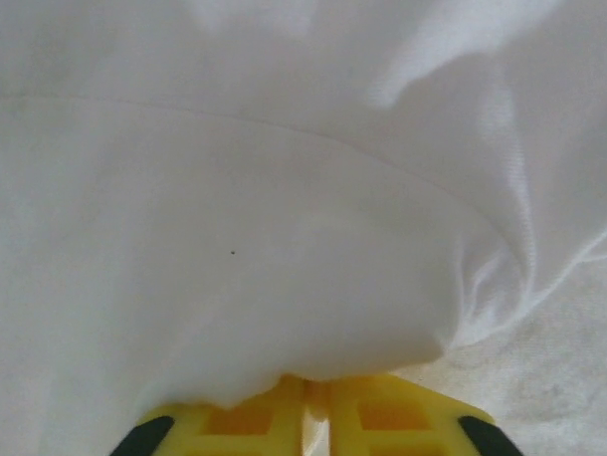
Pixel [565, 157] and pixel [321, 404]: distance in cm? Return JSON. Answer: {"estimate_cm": 6.8}
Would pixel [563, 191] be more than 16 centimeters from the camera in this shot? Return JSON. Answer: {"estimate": false}
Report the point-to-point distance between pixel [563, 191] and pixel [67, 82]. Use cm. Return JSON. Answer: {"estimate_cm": 10.9}
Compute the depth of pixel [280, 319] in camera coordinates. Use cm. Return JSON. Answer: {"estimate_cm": 8.1}
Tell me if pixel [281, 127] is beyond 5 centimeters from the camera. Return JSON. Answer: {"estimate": true}
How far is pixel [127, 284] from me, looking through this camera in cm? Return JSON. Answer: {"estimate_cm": 10.0}
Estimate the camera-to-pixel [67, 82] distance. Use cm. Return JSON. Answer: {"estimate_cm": 9.0}
